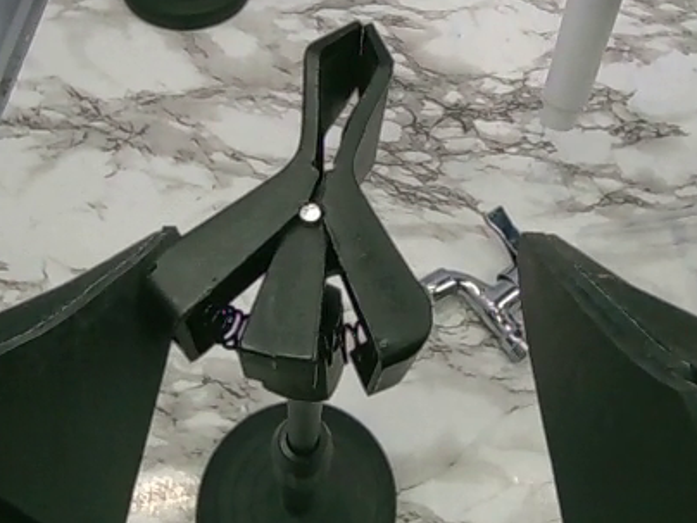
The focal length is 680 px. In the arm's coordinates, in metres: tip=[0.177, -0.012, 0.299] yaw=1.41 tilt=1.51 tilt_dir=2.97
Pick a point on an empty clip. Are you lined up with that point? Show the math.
Empty clip: pixel (321, 226)
Going straight down, the gripper lands at: (357, 250)
Gap right in the picture ≈ -0.008 m
Gap up in the picture ≈ -0.005 m (measured parallel to the ground, though from here the point appears above the landing spot)
Picture right, in the arm's axes = (cos(yaw), sin(yaw)) = (cos(1.41), sin(1.41)) = (0.160, 0.987)
Picture up, in the arm's axes = (-sin(yaw), cos(yaw)) = (-0.987, 0.160)
Move = gap right * picture right + gap up * picture up = -0.008 * (0.160, 0.987) + (-0.005) * (-0.987, 0.160) = (0.004, -0.009) m
Goal = tip + move = (0.177, -0.012) + (0.004, -0.009) = (0.181, -0.021) m
Length of the move = sqrt(0.004^2 + (-0.009)^2) = 0.010 m
Lined up (within 0.02 m)? 0.010 < 0.02, so yes
